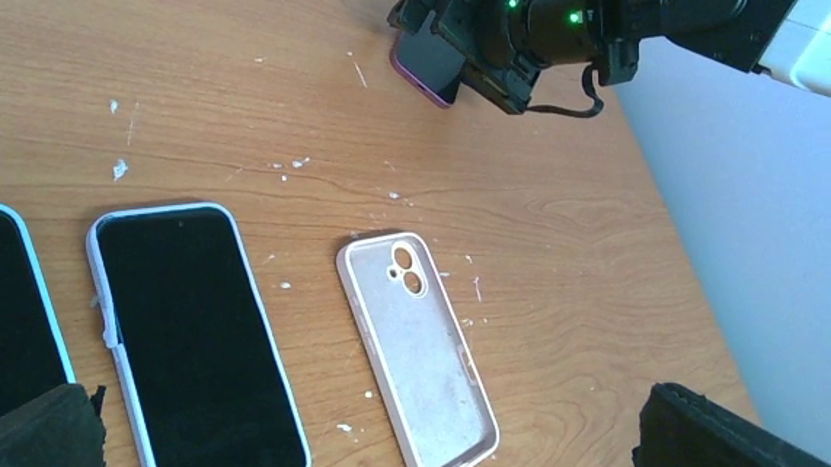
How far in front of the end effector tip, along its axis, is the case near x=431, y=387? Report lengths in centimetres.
~20.7 cm

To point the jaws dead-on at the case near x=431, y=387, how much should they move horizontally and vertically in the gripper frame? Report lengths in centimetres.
4.1 cm to the right / 17.8 cm down

